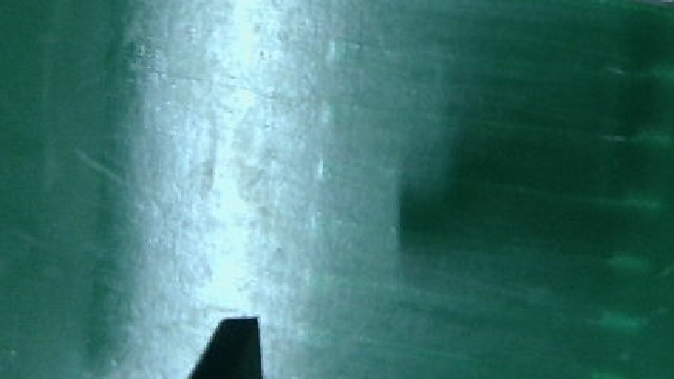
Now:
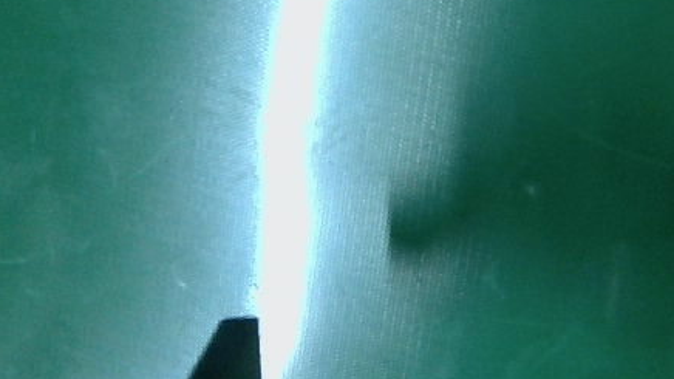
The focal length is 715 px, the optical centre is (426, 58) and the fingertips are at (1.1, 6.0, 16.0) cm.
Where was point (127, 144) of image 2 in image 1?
[91, 154]
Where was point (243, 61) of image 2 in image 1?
[207, 74]
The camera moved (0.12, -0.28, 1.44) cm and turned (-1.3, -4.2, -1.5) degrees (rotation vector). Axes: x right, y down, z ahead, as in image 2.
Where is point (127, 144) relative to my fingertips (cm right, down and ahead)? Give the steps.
Match in image 1: (91, 154)
Lens distortion: small
With the camera's turn undone = (91, 154) rotated by (1.3, 4.2, 1.5) degrees = (152, 127)
Shift in x = 152 - 127 = 25 px
Pixels from centre = 152 - 426 = -274 px
Depth = (focal length * move right - pixels from centre * move ahead) / shift = (715 * 0.12 - (-274) * 1.44) / 25 = (85.8 - (-394.56)) / 25 = 480.36 / 25 = 19.2 cm
Right of the camera = (x - centre x) * depth / focal length = (127 - 426) * 19.2 / 715 = -8.0 cm
Down from the camera = (y - centre y) * depth / focal length = (144 - 58) * 19.2 / 715 = 2.3 cm
From the fingertips = (right, down, depth) - fingertips = (-8.0, 2.3, 19.2) - (1.1, 6.0, 16.0) = (-9.1, -3.7, 3.2) cm
Between the fingers? no
